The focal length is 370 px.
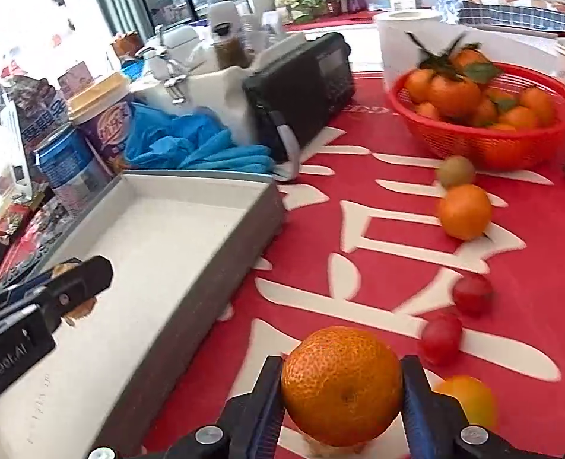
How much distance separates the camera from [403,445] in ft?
0.444

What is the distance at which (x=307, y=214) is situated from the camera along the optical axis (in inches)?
10.90

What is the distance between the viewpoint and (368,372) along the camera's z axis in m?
0.093

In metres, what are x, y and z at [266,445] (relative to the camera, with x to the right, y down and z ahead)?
(-0.006, 0.053, 0.080)

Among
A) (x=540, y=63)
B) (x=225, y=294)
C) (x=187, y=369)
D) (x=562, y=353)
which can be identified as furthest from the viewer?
(x=540, y=63)

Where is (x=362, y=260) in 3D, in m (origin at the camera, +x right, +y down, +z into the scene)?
(0.051, 0.019, 0.227)

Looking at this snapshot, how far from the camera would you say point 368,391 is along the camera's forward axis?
91 millimetres

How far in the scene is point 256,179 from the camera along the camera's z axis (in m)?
0.267

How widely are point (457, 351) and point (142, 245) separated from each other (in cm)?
26.7

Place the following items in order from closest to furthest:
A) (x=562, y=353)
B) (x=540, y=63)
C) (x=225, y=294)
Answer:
(x=562, y=353)
(x=225, y=294)
(x=540, y=63)

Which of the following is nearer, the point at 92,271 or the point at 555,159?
the point at 92,271

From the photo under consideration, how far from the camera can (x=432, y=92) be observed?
25.7cm

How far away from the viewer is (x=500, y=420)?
12.6 cm

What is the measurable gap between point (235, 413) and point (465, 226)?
0.564ft

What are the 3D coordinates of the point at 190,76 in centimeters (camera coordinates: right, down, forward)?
(-9.4, -15.1, 33.2)

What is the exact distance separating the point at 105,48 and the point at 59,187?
2.386 metres

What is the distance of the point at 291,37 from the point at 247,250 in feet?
0.832

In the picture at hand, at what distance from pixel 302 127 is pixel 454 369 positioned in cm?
26.0

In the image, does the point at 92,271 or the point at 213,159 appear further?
the point at 213,159

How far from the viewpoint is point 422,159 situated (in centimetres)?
29.0

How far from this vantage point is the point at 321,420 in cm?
9.1

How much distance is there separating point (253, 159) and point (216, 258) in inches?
5.33

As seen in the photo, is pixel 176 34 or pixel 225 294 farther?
pixel 176 34
